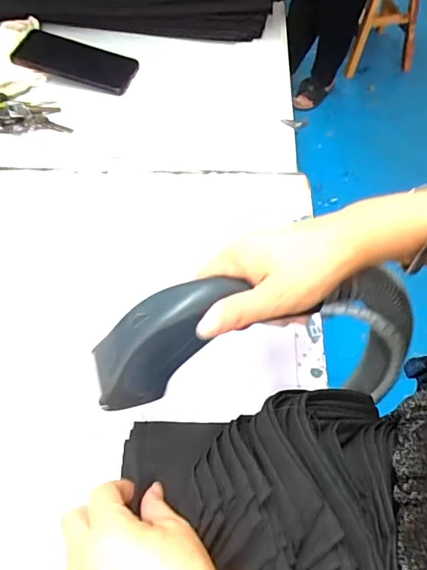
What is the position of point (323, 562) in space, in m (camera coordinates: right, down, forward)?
(0.062, 0.157, 0.264)

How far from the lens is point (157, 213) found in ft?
1.93

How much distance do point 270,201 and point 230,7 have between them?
0.31m

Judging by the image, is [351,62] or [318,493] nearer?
[318,493]

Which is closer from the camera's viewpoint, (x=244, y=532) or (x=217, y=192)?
(x=244, y=532)

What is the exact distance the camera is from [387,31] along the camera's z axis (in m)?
2.19

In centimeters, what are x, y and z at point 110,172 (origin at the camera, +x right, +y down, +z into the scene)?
(-12.4, -13.6, 56.0)

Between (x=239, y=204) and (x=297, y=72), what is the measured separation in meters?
1.66

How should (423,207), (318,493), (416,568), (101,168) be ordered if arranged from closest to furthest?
(416,568) → (318,493) → (423,207) → (101,168)

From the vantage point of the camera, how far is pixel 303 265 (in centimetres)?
32.3

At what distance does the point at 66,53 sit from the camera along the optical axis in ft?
2.18

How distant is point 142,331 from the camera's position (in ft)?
1.05

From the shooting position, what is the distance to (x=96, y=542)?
28.7 cm

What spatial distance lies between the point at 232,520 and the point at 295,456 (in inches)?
2.27

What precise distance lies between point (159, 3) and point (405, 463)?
2.196 ft

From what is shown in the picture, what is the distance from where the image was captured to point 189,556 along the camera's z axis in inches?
10.93

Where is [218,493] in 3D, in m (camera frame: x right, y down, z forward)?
(0.003, 0.138, 0.307)

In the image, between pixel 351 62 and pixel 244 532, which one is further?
pixel 351 62

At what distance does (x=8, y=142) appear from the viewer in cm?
59.7

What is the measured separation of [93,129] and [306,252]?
1.312ft

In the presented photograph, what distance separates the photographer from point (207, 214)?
589 mm

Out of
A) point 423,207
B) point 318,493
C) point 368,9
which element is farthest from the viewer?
point 368,9

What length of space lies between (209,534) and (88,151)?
455 mm
